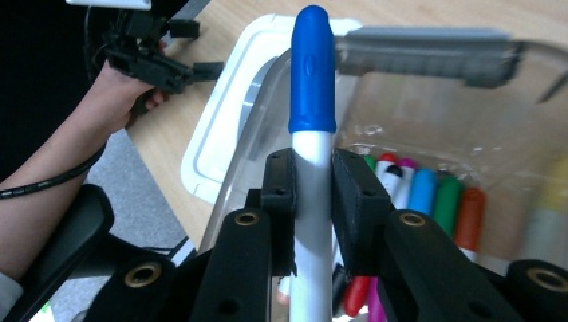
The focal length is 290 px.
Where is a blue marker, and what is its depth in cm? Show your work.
Position in the image: (425, 183)
Endpoints: (412, 189), (434, 193)
Size in pixels = √((434 - 412)² + (193 - 189)²) = 22 px
Real size ≈ 1.7 cm
Distance = focal length × real size / size in pixels = 290 × 1.7 / 22 = 22.4 cm
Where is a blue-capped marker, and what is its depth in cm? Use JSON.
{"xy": [312, 99], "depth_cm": 10.5}
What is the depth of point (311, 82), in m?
0.106
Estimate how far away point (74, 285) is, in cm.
121.2
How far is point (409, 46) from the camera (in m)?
0.158
